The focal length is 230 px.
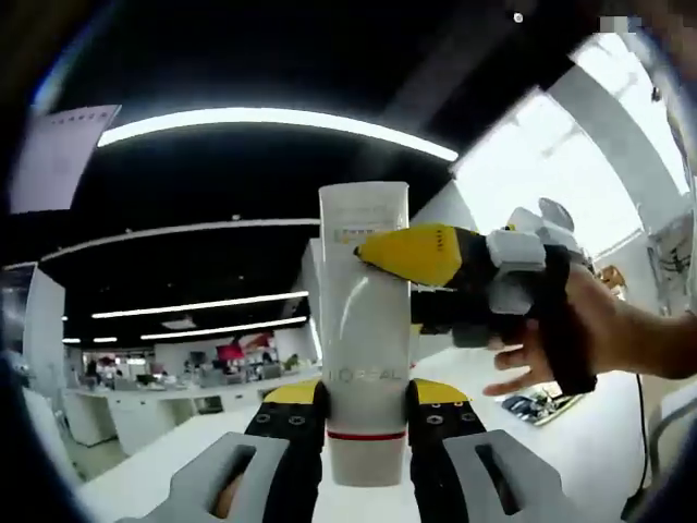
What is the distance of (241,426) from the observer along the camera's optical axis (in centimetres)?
55.6

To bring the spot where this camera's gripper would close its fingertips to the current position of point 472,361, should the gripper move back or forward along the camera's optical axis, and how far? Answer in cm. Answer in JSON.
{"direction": "forward", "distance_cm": 63.5}

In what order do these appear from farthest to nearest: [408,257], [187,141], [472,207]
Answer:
[472,207]
[187,141]
[408,257]

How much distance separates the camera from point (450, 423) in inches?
2.60

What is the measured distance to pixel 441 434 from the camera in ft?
0.199

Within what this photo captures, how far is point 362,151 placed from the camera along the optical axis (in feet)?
7.711

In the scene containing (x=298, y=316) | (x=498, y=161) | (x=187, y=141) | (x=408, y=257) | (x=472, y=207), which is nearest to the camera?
(x=408, y=257)

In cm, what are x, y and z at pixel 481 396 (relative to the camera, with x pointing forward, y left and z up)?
(38.6, -25.6, -25.3)

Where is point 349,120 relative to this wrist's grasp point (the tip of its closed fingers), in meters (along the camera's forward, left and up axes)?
(1.445, 0.084, 1.301)

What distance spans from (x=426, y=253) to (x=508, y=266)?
3.3 centimetres

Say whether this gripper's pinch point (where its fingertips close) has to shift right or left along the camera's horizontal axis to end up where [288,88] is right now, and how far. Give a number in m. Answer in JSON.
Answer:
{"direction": "left", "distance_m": 0.608}

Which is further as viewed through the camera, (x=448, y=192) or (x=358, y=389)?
(x=448, y=192)

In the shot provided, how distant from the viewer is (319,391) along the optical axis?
3.95 inches

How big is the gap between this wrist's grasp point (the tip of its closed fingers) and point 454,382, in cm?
58.2

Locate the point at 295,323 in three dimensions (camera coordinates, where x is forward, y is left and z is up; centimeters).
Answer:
(502.6, 145.0, -108.9)

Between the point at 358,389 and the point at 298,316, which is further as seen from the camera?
the point at 298,316

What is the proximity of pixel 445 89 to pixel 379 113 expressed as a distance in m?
0.788

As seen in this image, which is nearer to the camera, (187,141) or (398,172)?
(187,141)

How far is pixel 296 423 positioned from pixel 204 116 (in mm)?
1900

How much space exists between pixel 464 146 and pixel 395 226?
3098 mm

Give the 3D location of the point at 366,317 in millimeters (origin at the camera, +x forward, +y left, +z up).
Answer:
(102, -3, -19)

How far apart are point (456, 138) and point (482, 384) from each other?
111.52 inches

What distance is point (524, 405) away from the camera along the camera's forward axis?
249 millimetres

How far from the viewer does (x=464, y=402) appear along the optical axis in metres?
0.078

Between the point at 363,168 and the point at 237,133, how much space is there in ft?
4.949

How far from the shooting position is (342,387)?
9.9 centimetres

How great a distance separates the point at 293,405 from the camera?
0.081 metres
